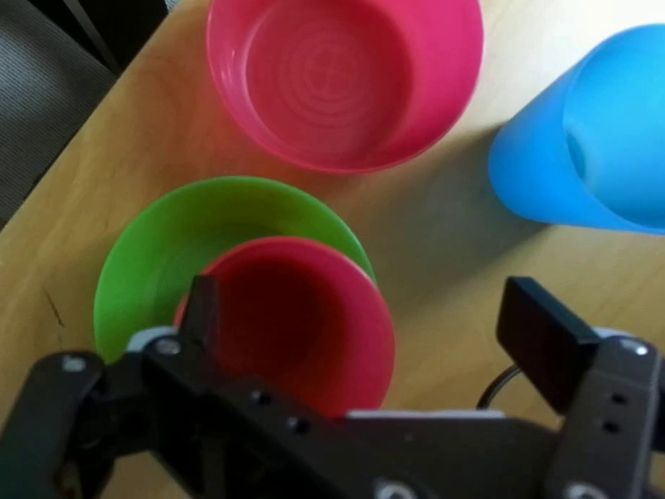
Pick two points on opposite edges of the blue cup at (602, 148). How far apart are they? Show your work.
Physical span ≈ 6.8 cm
Edges: (602, 42), (602, 228)
Span in pixels = 228 - 42 = 186 px
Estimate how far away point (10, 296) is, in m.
0.27
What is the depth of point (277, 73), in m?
0.27
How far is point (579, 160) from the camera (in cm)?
27.1
